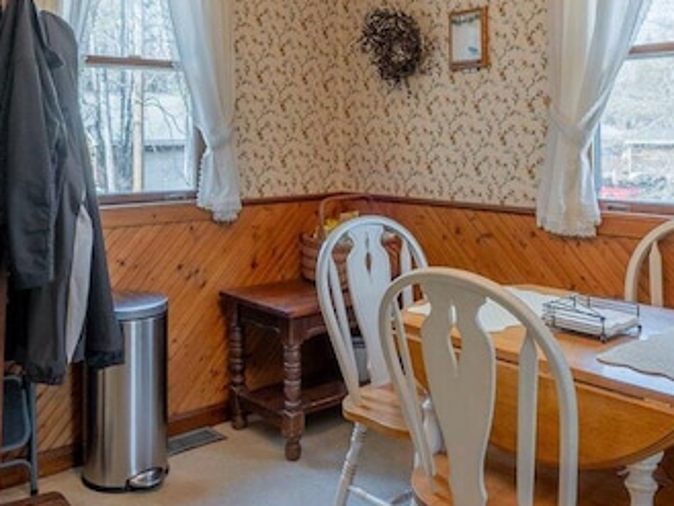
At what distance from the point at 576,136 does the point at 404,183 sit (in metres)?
1.05

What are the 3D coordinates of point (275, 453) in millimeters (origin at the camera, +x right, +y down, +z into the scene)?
(-262, 845, 3196)

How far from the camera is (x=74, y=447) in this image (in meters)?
3.10

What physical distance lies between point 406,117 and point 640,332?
1805mm

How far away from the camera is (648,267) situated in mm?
2641

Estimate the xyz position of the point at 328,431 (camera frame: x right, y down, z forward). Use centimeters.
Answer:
(-4, 80, 341)

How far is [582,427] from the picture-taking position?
1698mm

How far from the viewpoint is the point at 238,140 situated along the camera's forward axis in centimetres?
346

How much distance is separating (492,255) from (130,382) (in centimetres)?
160

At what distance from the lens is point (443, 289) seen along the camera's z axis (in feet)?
5.18

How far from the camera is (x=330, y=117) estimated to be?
3837 millimetres

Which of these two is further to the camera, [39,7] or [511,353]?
[39,7]

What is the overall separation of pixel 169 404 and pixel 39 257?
4.37 feet

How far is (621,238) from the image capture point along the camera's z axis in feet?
9.06

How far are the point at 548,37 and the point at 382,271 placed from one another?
1.17 meters

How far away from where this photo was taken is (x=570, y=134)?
2.79m

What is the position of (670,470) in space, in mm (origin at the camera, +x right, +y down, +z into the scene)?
(1212, 781, 2740)

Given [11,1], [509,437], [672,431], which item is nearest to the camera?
[672,431]

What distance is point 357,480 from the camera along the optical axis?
2911 mm

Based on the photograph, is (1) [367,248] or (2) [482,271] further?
(2) [482,271]

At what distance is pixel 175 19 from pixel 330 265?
1.39 m

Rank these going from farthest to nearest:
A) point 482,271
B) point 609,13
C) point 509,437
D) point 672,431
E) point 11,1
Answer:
1. point 482,271
2. point 609,13
3. point 11,1
4. point 509,437
5. point 672,431

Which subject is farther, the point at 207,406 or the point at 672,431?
the point at 207,406
